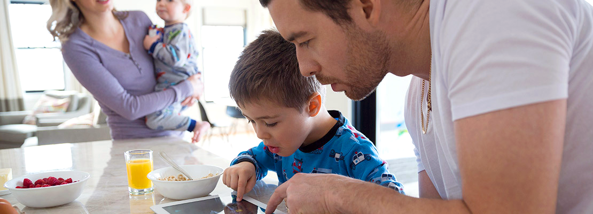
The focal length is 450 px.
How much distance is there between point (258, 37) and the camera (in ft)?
4.43

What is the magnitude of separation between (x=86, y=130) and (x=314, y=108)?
3.10m

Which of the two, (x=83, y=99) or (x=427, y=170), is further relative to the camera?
(x=83, y=99)

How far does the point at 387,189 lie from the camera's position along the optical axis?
0.78 meters

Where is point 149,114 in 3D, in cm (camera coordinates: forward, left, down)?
(209, 68, 4)

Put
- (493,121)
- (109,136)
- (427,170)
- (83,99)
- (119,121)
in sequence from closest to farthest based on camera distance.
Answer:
(493,121), (427,170), (119,121), (109,136), (83,99)

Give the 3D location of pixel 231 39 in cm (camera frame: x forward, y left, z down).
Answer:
(854, 124, -127)

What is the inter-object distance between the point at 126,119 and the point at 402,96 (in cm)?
228

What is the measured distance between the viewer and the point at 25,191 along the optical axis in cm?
103

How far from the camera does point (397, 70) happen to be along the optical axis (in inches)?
37.4

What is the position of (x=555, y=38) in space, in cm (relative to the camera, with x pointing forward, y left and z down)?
(61, -35, -9)

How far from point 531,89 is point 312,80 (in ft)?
2.50

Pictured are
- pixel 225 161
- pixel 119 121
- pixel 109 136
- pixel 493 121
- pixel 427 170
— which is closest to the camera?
pixel 493 121

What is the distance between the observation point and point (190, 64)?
2.42 metres

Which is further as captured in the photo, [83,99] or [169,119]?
[83,99]

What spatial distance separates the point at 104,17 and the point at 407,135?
2554mm

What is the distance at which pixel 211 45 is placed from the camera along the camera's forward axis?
27.5 ft

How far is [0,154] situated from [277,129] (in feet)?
4.39

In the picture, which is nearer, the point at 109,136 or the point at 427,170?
the point at 427,170

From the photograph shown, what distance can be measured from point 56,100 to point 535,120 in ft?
25.3

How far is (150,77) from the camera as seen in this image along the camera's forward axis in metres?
2.08

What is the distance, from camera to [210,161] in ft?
5.28

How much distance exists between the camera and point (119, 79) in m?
1.96
